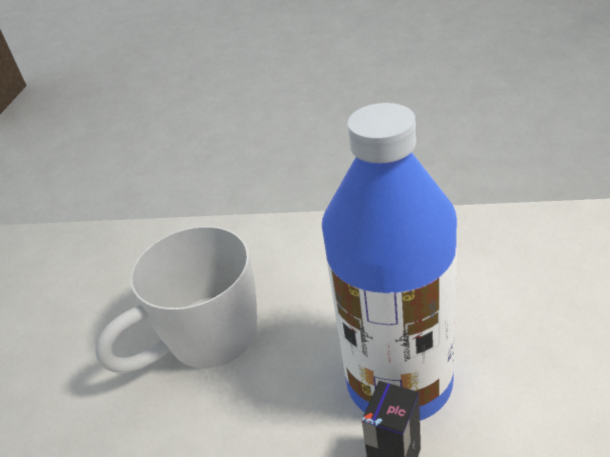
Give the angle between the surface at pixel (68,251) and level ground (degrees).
0 deg
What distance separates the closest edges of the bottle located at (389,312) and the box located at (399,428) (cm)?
1 centimetre
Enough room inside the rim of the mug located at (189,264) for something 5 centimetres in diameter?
Yep
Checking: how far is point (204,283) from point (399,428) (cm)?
21 centimetres
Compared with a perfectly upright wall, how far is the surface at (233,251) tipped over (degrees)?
3 deg
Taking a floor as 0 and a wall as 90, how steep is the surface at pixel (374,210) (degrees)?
61 deg
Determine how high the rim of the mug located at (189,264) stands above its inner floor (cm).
6 centimetres
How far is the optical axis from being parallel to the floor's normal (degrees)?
51 deg
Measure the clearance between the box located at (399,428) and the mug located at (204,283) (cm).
11 centimetres
